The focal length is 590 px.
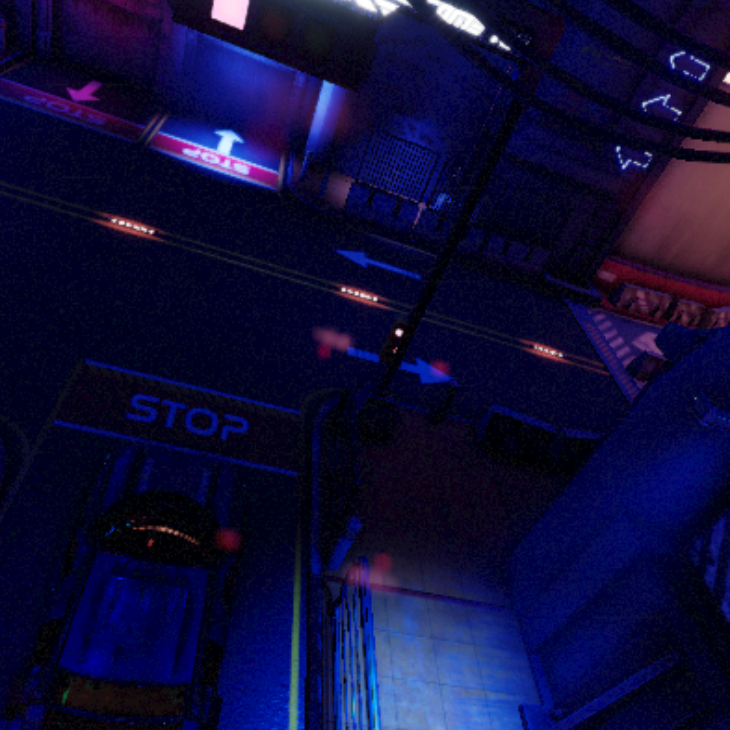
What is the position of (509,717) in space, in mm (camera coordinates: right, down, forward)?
(2035, 4980, 7816)

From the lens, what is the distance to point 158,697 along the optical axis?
16.8ft

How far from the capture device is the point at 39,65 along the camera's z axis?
75.7ft

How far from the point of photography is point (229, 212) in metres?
18.6

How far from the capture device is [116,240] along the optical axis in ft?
49.0

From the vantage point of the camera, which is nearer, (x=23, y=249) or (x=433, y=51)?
(x=23, y=249)

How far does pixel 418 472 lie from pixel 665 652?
5591 millimetres

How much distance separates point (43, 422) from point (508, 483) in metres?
8.78

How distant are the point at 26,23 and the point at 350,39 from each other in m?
20.5

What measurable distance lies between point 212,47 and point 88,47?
15.5 ft

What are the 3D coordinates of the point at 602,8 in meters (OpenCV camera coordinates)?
(7.17, -10.59, 19.87)

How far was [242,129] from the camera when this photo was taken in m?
25.7

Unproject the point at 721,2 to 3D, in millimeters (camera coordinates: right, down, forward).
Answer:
(10592, -10563, 19647)

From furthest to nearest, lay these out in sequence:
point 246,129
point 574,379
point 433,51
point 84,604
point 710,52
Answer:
point 246,129
point 433,51
point 574,379
point 710,52
point 84,604

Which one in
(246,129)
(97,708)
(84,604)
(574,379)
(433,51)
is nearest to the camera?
(97,708)

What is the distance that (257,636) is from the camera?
7.70 m

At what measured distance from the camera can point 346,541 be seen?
844cm

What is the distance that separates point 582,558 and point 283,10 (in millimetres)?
8377

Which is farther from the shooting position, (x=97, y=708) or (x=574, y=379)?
(x=574, y=379)

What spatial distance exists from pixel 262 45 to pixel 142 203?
9986 millimetres

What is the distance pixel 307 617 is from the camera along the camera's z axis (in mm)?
8158

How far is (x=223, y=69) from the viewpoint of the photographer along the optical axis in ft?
82.0

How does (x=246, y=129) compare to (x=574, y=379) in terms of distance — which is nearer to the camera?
(x=574, y=379)
